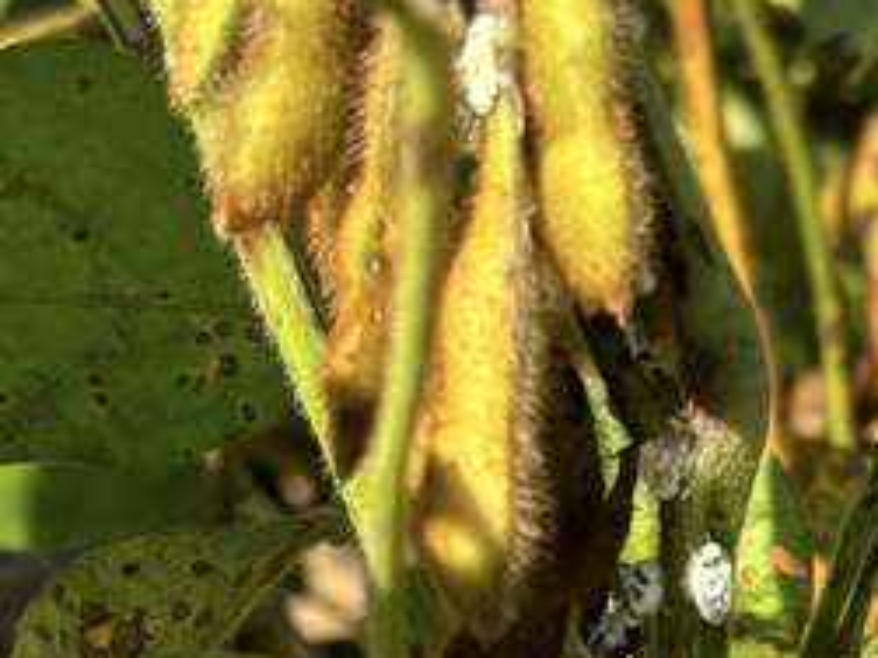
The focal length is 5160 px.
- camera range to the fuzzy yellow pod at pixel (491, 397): 396 millimeters
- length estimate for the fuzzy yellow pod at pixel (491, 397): 43 millimeters
